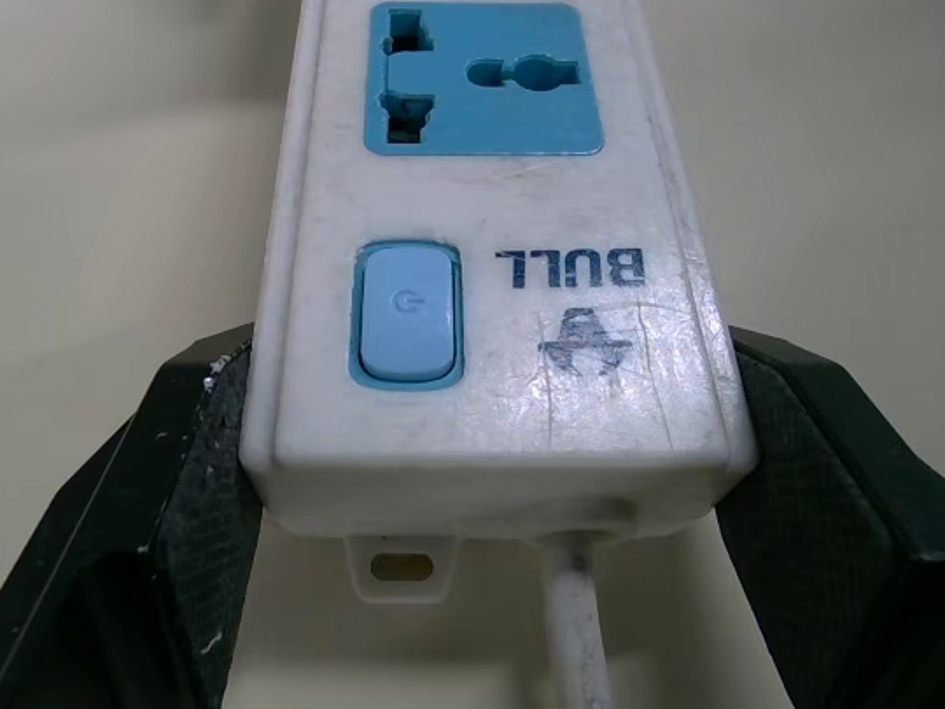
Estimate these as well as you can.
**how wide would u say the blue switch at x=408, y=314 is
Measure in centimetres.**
1.2 centimetres

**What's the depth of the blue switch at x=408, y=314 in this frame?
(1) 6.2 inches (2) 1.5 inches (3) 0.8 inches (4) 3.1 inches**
(4)

